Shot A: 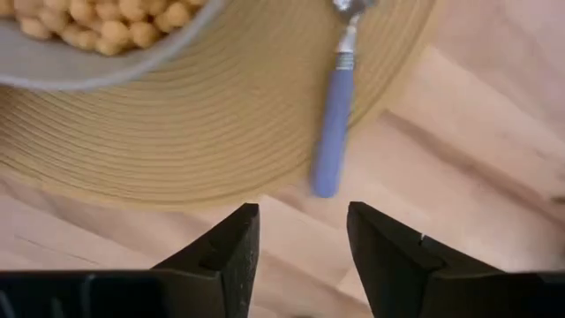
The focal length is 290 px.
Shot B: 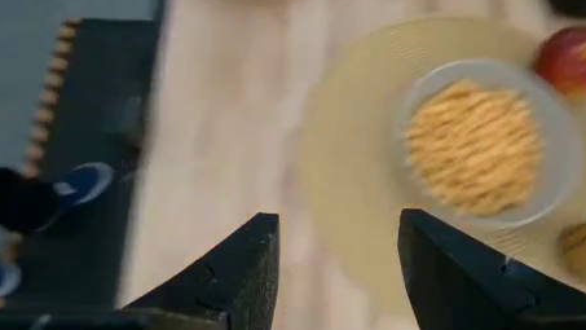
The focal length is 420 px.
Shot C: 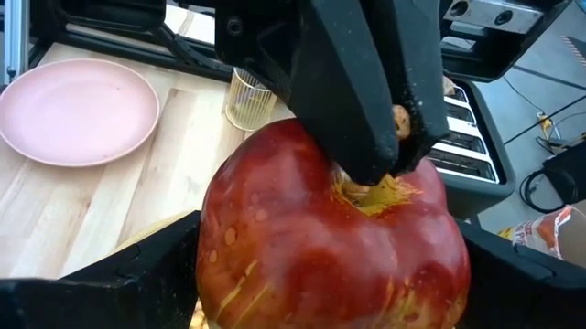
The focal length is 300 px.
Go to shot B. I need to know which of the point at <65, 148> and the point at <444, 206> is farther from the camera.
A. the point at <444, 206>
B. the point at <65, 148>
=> B. the point at <65, 148>
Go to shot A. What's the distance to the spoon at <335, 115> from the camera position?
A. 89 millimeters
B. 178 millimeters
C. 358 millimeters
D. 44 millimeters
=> B. 178 millimeters
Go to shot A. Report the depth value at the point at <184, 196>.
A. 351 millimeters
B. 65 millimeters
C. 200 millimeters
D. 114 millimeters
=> C. 200 millimeters
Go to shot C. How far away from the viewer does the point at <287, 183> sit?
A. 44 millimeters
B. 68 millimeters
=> B. 68 millimeters
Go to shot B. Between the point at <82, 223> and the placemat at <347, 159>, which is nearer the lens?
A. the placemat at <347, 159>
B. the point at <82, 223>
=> A. the placemat at <347, 159>
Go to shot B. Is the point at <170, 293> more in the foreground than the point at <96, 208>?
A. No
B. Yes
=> B. Yes
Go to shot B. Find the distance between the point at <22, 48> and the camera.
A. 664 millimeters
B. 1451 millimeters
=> B. 1451 millimeters
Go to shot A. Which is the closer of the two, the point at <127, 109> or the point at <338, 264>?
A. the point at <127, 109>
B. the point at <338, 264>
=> A. the point at <127, 109>
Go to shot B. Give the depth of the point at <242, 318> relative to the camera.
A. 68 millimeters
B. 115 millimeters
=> A. 68 millimeters
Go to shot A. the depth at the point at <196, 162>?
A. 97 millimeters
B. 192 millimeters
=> B. 192 millimeters
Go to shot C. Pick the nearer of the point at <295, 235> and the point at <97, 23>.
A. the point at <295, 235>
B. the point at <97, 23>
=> A. the point at <295, 235>
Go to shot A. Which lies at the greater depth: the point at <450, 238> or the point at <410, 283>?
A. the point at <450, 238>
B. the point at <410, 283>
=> A. the point at <450, 238>
